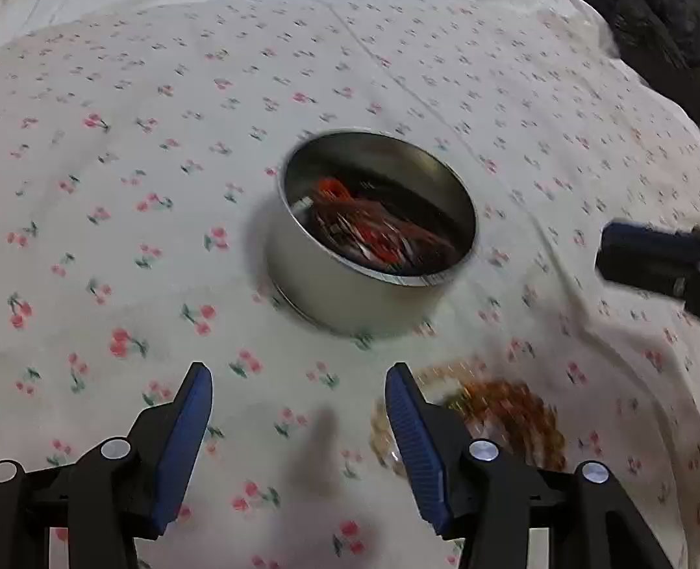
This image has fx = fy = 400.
* **the spot at column 397, row 185 vs the spot at column 193, row 334 farther:** spot at column 397, row 185
* **the spot at column 125, row 310 or the spot at column 513, row 240 in front:** spot at column 125, row 310
* **nearest to cam (the spot at column 483, row 63|the spot at column 331, row 157):** spot at column 331, row 157
* **the spot at column 432, row 95 z-depth (cm):** 31.9
